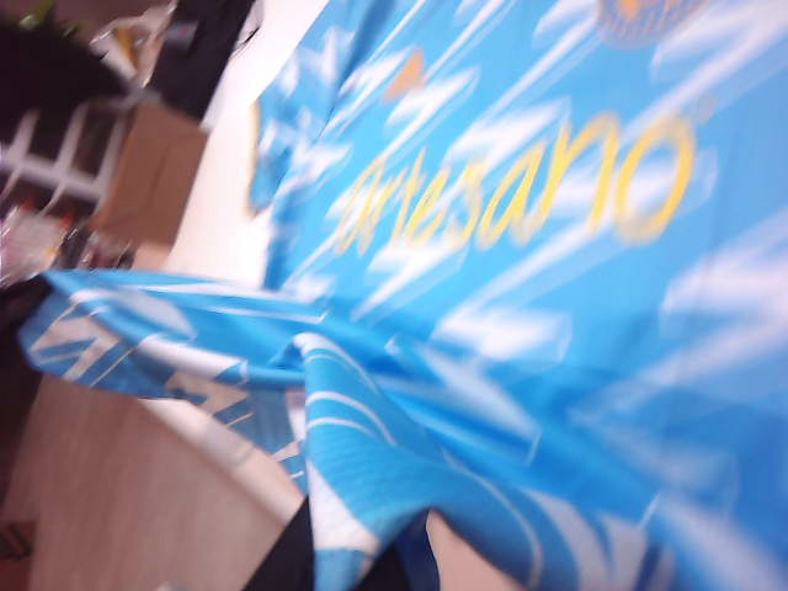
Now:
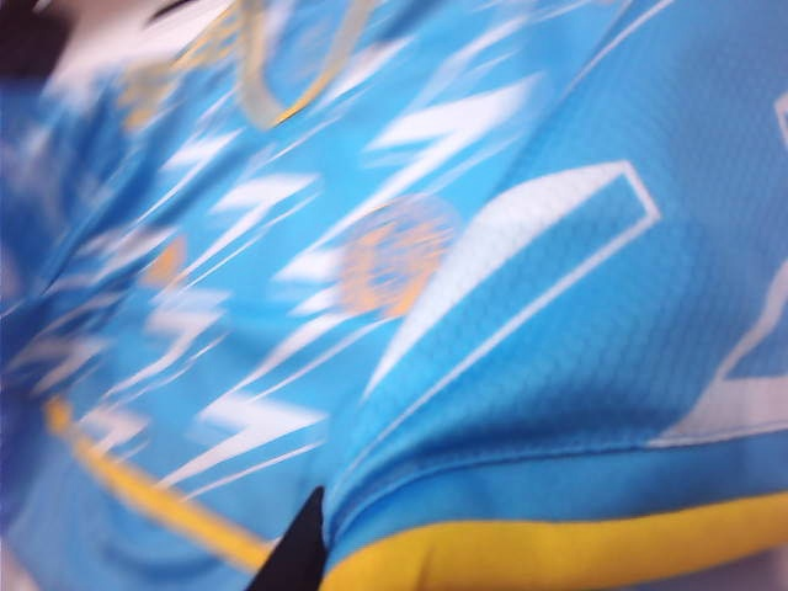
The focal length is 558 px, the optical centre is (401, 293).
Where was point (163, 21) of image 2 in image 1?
out of view
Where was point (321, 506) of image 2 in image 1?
on the gripper
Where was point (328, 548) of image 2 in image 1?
on the gripper
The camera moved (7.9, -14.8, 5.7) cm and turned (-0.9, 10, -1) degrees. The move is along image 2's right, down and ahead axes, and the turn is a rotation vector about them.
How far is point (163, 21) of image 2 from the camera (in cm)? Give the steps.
Match in image 1: out of view, so can't triangulate
Estimated depth ~ 44.8 cm
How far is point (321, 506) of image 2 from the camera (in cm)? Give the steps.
Match in image 1: it moves with the camera, so can't triangulate
Estimated depth ~ 9.0 cm
